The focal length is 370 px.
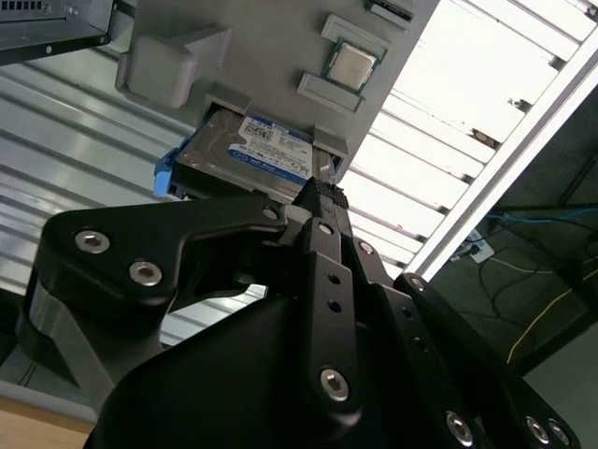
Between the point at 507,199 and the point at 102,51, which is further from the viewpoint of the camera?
the point at 507,199

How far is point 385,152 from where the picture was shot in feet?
1.169

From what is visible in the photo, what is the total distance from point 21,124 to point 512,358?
6.501 ft

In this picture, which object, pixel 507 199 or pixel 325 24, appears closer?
pixel 325 24

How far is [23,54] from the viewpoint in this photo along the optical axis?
21.8 cm

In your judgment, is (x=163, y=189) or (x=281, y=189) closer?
(x=163, y=189)

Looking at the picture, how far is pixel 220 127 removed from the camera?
26.2 cm

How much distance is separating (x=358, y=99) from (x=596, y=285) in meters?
1.457

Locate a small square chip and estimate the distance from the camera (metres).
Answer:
(352, 64), 0.300 metres

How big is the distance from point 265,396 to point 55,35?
28.5cm

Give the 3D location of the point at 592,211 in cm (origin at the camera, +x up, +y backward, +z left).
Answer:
(3.3, -123.1, -99.4)

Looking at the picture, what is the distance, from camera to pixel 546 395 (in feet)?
5.235

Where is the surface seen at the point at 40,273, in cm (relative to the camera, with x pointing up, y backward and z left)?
(-1.0, -7.2, 5.1)

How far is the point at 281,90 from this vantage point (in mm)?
321

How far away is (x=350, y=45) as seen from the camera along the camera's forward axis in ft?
0.958

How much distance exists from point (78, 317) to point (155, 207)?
0.032m

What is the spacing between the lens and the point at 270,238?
113 millimetres

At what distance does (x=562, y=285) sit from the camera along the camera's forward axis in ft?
4.810
